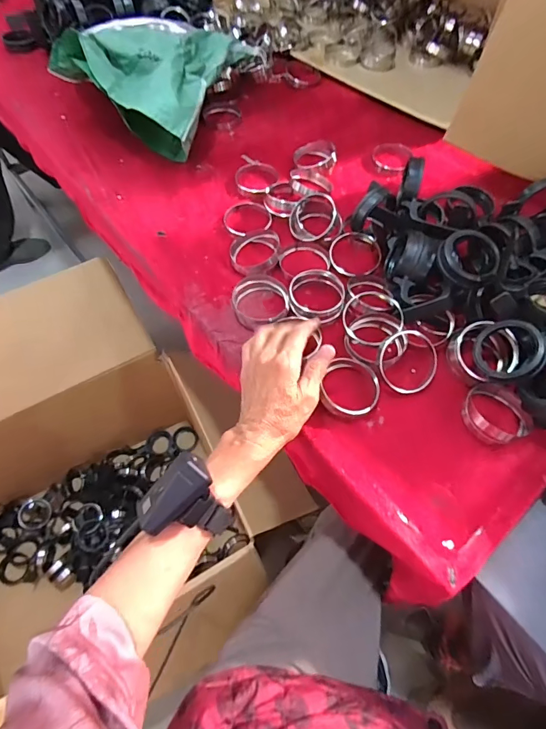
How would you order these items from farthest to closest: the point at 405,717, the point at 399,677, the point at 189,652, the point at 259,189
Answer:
the point at 399,677, the point at 189,652, the point at 259,189, the point at 405,717

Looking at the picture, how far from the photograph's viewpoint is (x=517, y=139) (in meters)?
0.61

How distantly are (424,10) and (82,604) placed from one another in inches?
47.63

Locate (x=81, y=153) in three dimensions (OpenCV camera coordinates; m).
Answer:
(-0.335, -0.368, 0.713)

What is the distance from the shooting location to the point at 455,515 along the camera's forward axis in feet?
1.38

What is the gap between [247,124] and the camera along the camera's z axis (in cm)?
75.2

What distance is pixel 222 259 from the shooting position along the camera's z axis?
588mm

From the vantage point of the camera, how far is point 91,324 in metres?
0.88

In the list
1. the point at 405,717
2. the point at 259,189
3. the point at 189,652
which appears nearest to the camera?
the point at 405,717

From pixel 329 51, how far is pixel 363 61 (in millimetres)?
78

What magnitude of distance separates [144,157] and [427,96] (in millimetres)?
546

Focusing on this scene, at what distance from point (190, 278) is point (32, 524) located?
0.87 metres

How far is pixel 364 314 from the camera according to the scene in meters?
0.52

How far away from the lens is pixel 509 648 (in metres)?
0.42

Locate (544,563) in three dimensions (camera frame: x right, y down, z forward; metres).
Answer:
(0.277, 0.203, 0.417)

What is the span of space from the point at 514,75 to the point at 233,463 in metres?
0.64

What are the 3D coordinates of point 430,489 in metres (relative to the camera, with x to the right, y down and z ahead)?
(0.167, 0.132, 0.432)

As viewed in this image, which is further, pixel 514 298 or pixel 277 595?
pixel 277 595

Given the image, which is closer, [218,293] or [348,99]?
[218,293]

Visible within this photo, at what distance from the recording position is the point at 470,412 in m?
0.45

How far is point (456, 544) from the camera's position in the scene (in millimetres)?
403

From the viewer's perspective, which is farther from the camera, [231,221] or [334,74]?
[334,74]

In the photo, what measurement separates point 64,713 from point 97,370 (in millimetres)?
726
